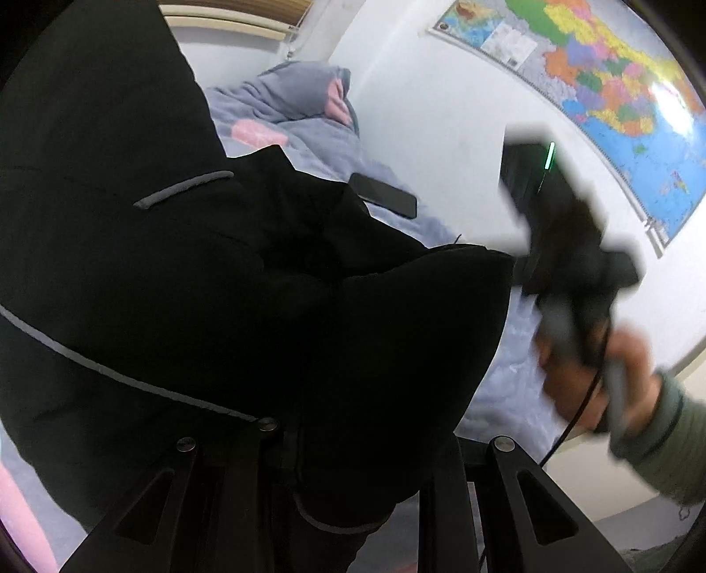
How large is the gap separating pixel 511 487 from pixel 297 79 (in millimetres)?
797

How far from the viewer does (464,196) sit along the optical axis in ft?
2.231

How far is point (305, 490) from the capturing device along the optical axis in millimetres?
64

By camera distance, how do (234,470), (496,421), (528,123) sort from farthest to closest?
(528,123) → (496,421) → (234,470)

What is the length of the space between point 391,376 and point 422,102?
82.8 cm

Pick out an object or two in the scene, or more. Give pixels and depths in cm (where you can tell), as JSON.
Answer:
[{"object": "black garment", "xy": [185, 273]}, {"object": "coloured map", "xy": [608, 88]}, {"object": "dark phone", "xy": [382, 195], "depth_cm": 57.9}, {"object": "green sleeve", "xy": [670, 440]}, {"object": "bed", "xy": [335, 153], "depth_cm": 58.6}]

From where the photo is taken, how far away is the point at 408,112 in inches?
25.60

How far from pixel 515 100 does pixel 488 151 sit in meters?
0.184

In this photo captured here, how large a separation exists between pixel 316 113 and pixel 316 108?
0.050 feet

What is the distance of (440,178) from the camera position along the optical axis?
27.33 inches

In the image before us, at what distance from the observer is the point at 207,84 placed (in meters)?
0.517

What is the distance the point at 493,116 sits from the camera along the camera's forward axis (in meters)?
0.530

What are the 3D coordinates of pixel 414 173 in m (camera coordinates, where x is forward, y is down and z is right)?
(0.727, -0.372, 0.200)

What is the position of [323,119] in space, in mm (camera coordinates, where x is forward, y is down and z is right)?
(619, -486, -61)

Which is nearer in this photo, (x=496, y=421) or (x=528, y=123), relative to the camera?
(x=496, y=421)

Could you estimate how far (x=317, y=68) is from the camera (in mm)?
518

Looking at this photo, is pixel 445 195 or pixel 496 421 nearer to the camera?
pixel 496 421

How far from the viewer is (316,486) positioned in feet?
0.208
